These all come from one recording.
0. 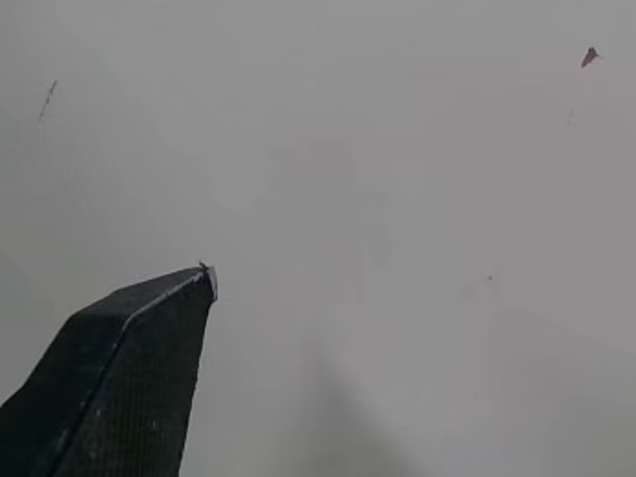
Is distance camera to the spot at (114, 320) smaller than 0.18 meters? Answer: Yes
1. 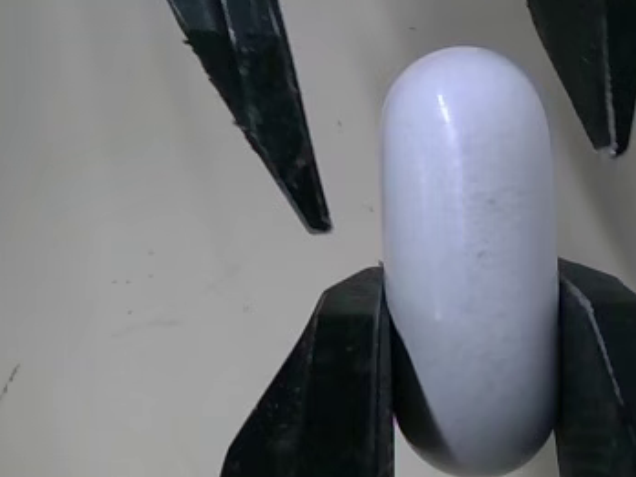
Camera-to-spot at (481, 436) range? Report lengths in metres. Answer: Approximately 0.075 meters
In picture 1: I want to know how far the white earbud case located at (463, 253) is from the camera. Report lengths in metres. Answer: Approximately 0.075 meters
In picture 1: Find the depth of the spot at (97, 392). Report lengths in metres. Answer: Approximately 0.214 meters
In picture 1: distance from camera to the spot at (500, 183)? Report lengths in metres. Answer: Approximately 0.075 meters
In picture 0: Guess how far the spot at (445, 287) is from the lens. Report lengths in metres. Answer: Approximately 0.149 meters
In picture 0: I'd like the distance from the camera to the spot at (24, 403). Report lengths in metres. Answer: Approximately 0.070 meters
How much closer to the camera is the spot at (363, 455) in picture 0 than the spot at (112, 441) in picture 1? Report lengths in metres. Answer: 0.074 meters
